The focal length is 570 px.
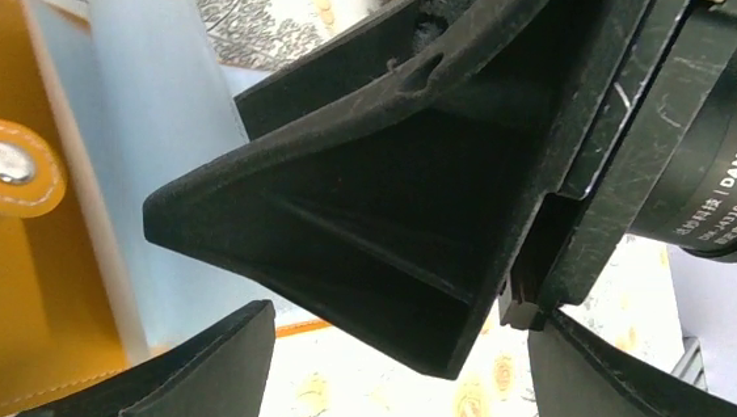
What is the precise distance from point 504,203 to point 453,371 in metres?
0.039

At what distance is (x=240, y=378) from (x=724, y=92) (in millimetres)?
114

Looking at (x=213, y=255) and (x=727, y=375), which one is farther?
(x=727, y=375)

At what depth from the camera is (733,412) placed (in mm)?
74

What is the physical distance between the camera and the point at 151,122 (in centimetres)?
14.3

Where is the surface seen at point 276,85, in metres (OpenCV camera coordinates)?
(-0.027, -0.036, 0.169)

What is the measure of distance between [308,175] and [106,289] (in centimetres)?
6.3

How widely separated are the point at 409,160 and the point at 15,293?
0.282 ft

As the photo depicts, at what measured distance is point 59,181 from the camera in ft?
0.400

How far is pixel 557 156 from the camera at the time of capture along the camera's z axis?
90 mm

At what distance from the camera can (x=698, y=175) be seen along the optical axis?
11.0 centimetres

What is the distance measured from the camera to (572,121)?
87mm

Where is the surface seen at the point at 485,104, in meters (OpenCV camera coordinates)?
(0.020, -0.018, 0.096)

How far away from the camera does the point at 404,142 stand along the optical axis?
10.8 cm

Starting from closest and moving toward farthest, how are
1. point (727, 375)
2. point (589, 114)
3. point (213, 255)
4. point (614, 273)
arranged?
point (589, 114) → point (213, 255) → point (614, 273) → point (727, 375)

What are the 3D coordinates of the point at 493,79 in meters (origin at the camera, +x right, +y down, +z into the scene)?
(0.021, -0.021, 0.094)

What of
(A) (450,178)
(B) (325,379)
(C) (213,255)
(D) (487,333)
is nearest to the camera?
(A) (450,178)

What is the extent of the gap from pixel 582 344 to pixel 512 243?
2.6 centimetres

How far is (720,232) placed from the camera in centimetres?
11.8

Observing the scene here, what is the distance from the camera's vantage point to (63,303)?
0.129 m

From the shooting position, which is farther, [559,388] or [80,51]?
[80,51]

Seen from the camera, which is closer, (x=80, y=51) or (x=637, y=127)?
(x=637, y=127)

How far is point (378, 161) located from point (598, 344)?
0.183 ft
